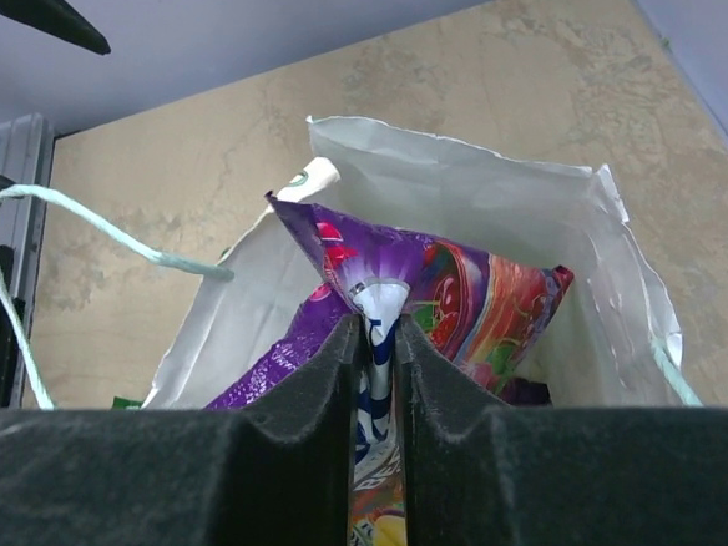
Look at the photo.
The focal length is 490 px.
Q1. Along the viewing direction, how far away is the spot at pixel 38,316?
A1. 20.7 inches.

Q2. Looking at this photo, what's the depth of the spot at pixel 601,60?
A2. 19.4 inches.

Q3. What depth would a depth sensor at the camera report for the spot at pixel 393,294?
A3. 5.3 inches.

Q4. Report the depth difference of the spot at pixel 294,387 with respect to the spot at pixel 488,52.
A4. -17.3 inches.

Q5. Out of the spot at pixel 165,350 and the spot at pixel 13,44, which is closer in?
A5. The spot at pixel 165,350.

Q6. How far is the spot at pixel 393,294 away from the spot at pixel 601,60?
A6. 19.2 inches.

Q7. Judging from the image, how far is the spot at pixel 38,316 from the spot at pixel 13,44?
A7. 12.2 inches.

